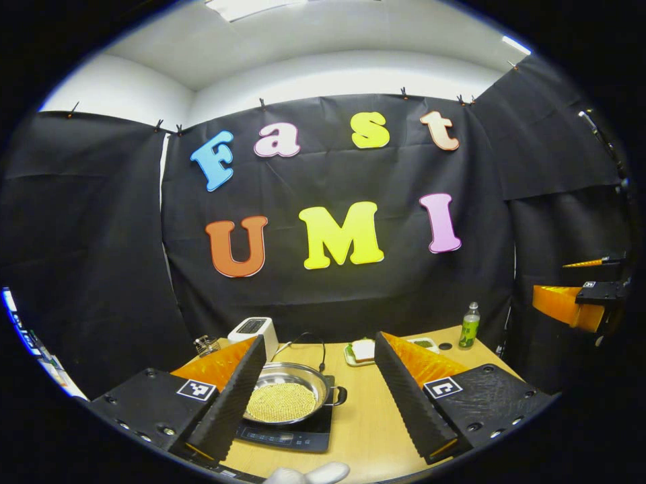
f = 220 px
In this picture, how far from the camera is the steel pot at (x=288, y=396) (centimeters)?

Roughly 41.5 centimeters.

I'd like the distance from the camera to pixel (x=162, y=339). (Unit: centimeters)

Roughly 70.6 centimeters.

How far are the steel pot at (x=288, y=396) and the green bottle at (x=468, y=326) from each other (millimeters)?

Roughly 583 millimeters.

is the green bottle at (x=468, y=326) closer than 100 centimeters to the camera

Yep.

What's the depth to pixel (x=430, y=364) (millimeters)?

Roughly 87 millimeters.

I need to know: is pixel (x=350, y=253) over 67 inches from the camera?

Nope.

